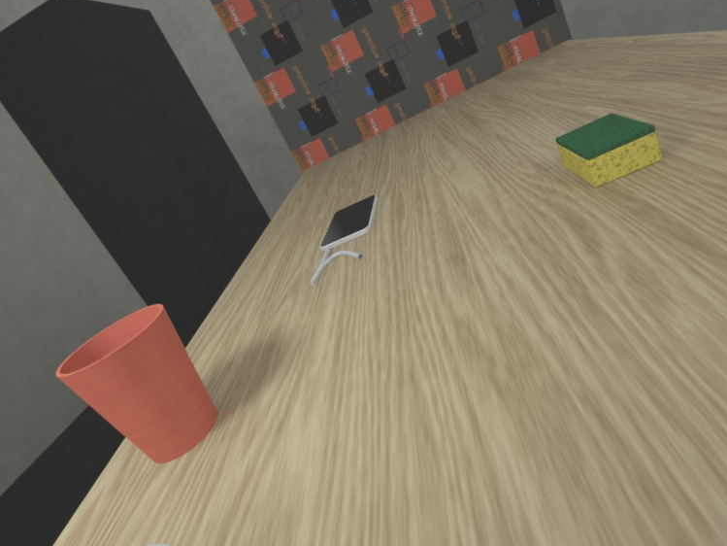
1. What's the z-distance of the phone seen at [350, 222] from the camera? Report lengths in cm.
The camera is 72.8cm from the phone seen at [350, 222].
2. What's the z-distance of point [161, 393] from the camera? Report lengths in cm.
The camera is 37.4cm from point [161, 393].
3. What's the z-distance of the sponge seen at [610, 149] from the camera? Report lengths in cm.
The camera is 45.4cm from the sponge seen at [610, 149].
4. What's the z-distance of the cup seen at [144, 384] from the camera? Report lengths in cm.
The camera is 36.5cm from the cup seen at [144, 384].
